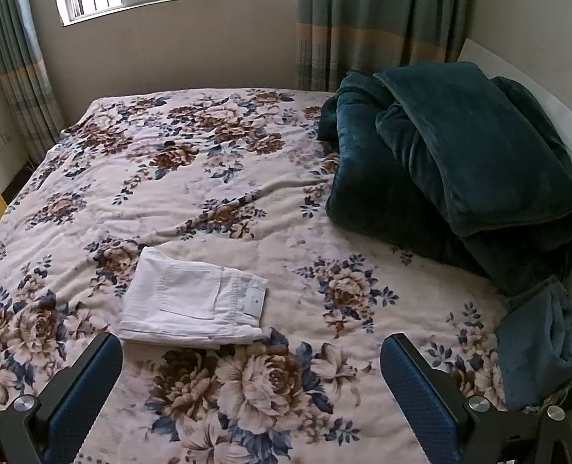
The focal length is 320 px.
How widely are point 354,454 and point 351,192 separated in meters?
0.598

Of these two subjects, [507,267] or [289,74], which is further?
[289,74]

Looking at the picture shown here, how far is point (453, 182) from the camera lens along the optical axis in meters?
0.667

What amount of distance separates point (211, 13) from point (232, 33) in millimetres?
158

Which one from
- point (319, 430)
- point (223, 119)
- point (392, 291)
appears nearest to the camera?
point (319, 430)

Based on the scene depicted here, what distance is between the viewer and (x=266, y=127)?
1183mm

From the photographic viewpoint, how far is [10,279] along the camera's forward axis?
659 millimetres

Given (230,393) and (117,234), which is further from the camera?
(117,234)

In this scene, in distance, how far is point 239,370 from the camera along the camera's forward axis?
0.587 m

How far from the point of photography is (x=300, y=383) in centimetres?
57.8

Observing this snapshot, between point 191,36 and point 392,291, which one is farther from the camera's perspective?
point 191,36

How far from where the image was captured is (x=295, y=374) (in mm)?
590

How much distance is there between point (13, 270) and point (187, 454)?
73.6cm

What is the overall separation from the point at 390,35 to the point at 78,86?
1.874 metres

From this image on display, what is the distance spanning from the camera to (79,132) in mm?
1201

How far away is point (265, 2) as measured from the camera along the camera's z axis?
1311 millimetres

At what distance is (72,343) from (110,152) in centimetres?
78.6

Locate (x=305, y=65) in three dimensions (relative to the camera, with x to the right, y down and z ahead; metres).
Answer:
(0.118, -0.862, 1.495)

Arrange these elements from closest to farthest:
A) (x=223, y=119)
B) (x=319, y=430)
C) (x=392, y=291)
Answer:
(x=319, y=430)
(x=392, y=291)
(x=223, y=119)

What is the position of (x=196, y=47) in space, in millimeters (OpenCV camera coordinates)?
(-455, -1013, 1472)

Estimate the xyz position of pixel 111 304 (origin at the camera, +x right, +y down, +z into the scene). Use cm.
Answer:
(-40.2, 16.8, 64.7)

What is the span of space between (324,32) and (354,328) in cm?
136.4

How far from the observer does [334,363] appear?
0.612 metres
